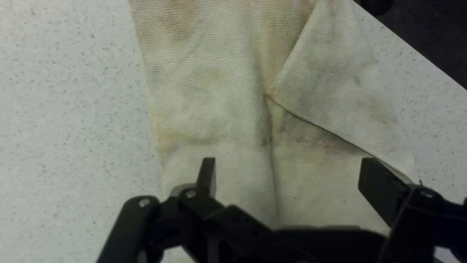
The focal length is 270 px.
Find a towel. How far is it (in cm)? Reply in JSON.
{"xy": [268, 99], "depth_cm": 24.4}
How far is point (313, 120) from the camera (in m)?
0.247
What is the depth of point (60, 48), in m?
0.230
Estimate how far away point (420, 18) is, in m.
1.032
